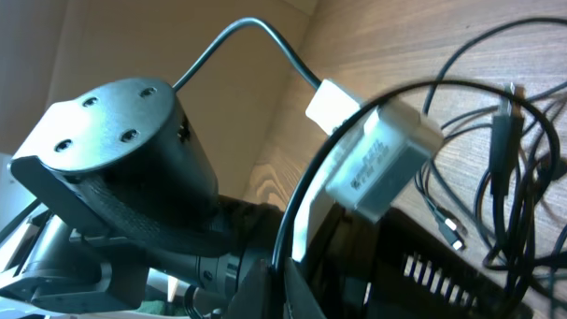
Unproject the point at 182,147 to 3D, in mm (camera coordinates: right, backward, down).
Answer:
(-41, -123, -5)

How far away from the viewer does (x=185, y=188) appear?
130 millimetres

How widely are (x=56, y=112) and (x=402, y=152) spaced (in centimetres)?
14.3

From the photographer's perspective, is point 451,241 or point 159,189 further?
point 451,241

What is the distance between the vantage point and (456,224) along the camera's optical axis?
31.6cm

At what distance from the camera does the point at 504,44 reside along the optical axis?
12.85 inches

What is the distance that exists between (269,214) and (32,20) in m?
0.880

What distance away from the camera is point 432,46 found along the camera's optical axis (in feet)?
1.387

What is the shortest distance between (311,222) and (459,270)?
83 mm

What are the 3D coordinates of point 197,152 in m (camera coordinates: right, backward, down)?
(-0.039, -0.135, -0.003)

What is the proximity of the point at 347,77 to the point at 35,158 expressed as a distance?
565 mm

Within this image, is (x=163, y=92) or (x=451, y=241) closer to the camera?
(x=163, y=92)

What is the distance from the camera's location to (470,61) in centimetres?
35.9

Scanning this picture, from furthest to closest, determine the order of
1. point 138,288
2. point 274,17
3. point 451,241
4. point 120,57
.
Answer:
point 274,17
point 120,57
point 451,241
point 138,288

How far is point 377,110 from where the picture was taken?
106 millimetres

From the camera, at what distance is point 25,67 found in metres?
0.729

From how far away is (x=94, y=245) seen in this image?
0.158 m

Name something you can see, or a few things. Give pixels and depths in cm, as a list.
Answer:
- adapter (382,161): 10.8 cm
